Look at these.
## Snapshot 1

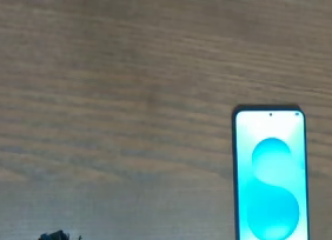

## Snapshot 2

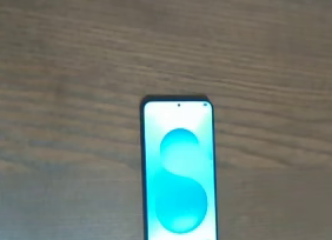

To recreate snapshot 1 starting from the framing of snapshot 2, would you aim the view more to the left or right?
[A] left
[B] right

A

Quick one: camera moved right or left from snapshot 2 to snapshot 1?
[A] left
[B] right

A

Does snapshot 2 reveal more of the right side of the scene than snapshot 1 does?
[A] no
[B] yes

B

